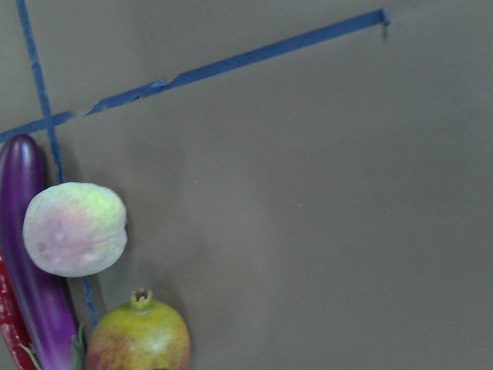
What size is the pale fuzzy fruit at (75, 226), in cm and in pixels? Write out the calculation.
Actual size ~ 7.4 cm
Opposite edges: (75, 183), (75, 276)
Size in pixels = 276 - 183 = 93 px
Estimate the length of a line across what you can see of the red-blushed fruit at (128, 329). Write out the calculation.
Actual size ~ 6.9 cm
Opposite edges: (95, 329), (187, 329)
Size in pixels = 187 - 95 = 92 px
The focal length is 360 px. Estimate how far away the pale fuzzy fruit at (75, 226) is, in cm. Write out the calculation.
Distance from the camera = focal length * actual size / size in pixels = 360 * 7.4 / 93 = 28.6 cm
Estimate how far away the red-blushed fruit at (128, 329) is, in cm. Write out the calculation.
Distance from the camera = focal length * actual size / size in pixels = 360 * 6.9 / 92 = 27.0 cm
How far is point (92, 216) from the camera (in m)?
0.27
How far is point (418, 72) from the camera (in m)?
0.25
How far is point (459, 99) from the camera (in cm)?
24.8
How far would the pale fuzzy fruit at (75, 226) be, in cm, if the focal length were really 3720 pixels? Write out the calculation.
Distance from the camera = focal length * actual size / size in pixels = 3720 * 7.4 / 93 = 296.0 cm
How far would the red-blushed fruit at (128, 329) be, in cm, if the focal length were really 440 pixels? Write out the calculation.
Distance from the camera = focal length * actual size / size in pixels = 440 * 6.9 / 92 = 33.0 cm
